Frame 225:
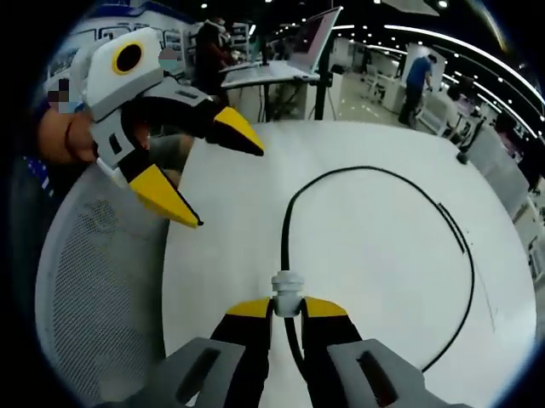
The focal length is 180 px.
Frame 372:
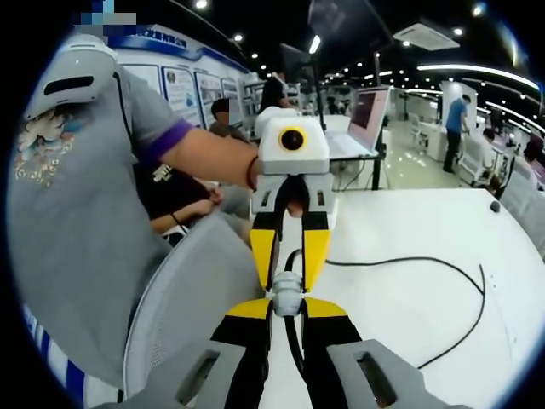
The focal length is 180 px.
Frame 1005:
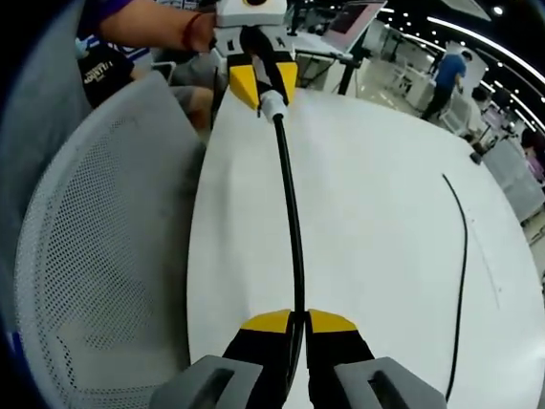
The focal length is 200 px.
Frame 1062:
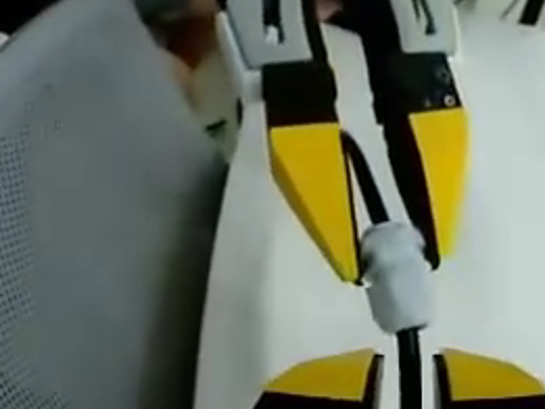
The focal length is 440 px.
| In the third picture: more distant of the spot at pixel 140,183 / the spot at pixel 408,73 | The spot at pixel 408,73 |
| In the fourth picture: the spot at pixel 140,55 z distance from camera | 29.6cm |
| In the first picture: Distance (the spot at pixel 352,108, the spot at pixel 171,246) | 365.4cm |
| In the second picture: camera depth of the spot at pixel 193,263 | 26.6cm |
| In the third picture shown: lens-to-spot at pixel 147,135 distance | 23.0cm |
